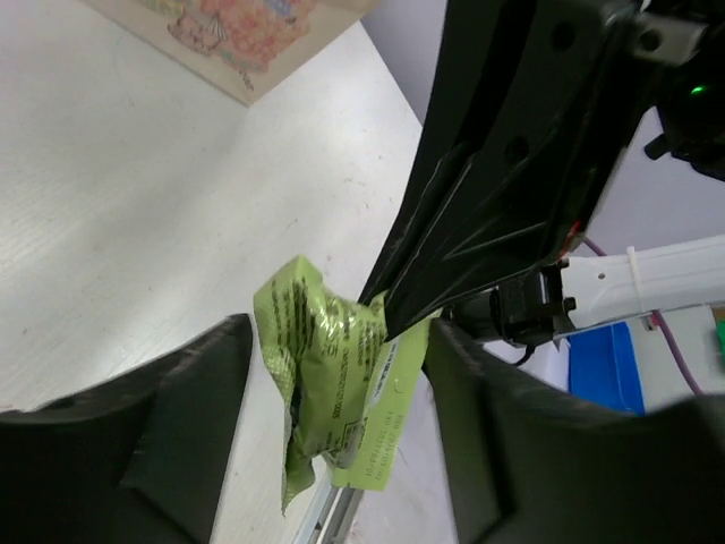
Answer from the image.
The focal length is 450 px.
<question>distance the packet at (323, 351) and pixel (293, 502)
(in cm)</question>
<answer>24.0 cm</answer>
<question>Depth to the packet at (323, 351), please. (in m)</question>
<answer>0.135 m</answer>
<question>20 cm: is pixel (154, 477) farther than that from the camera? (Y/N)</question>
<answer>N</answer>
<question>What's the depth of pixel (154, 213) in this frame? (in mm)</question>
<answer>301 mm</answer>
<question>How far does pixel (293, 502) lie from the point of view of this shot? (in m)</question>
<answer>0.324 m</answer>
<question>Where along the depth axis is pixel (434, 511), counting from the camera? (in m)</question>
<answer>0.441 m</answer>
